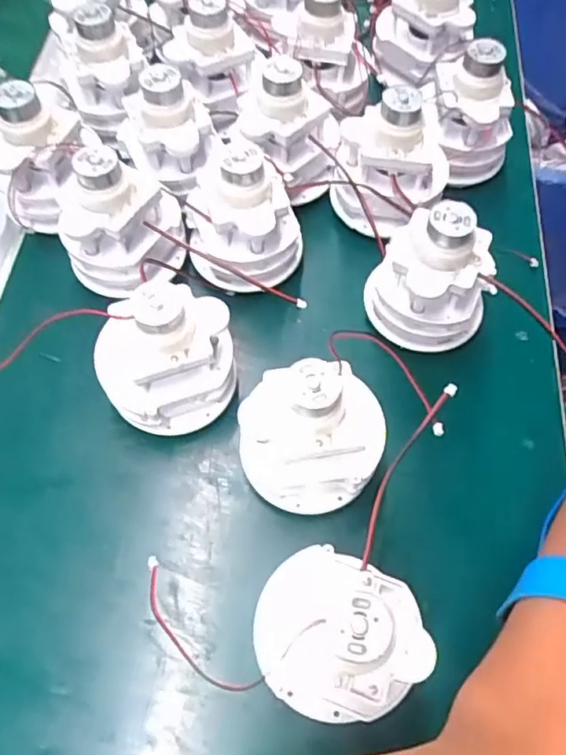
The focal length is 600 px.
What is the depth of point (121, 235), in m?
0.32
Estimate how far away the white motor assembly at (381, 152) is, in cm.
37.5
